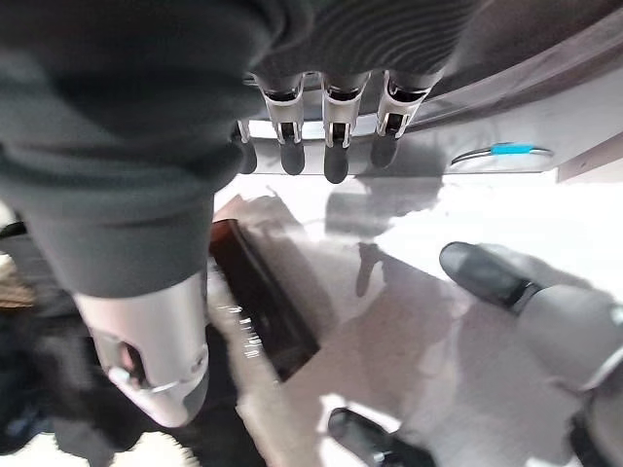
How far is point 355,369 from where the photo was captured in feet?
1.901

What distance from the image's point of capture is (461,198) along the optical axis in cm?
52.7

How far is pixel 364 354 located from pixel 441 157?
365mm

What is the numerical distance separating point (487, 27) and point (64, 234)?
0.257 metres

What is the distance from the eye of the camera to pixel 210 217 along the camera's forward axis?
0.243 feet

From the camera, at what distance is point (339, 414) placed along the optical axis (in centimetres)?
49.8

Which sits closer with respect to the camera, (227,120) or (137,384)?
(227,120)

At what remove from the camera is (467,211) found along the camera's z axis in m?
0.522

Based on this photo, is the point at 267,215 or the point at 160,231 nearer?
the point at 160,231

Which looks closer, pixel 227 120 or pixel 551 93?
pixel 227 120

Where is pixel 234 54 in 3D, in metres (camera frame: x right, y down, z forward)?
(-0.011, -0.033, 0.052)

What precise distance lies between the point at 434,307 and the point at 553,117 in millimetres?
347

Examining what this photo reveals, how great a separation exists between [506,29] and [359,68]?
19.0 centimetres

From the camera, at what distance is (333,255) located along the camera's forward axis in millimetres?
621

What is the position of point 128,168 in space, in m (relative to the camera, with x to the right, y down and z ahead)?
(-0.030, -0.014, 0.055)

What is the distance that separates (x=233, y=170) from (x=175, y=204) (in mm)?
15

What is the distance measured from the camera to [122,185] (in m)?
0.056

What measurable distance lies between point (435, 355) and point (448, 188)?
289mm

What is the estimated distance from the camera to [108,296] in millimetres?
73

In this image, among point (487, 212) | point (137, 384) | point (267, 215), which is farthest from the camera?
point (267, 215)

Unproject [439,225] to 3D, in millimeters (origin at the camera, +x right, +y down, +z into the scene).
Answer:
(250, -41, 541)

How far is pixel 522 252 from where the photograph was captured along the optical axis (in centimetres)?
48.3

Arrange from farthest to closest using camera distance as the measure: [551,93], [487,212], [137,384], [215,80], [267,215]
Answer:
[267,215] > [487,212] > [551,93] > [137,384] > [215,80]
